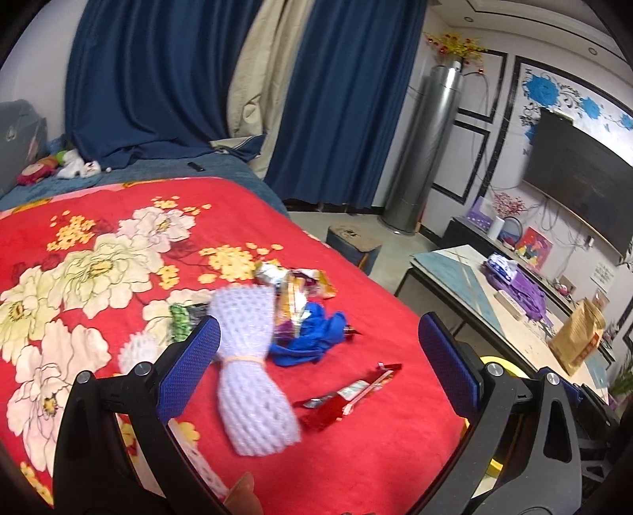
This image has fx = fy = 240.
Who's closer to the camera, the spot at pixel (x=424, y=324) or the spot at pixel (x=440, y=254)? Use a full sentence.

From the camera's viewpoint, the closer of the spot at pixel (x=424, y=324) and the spot at pixel (x=440, y=254) is the spot at pixel (x=424, y=324).

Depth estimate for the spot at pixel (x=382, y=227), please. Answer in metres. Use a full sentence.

The spot at pixel (x=382, y=227) has a depth from the camera of 2.36 metres.

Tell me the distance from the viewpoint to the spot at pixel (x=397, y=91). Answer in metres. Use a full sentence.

From where the picture was taken, the spot at pixel (x=397, y=91) is about 1.74 metres away.

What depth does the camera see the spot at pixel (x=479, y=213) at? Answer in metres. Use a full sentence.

The picture puts the spot at pixel (x=479, y=213) at a depth of 1.86 metres.

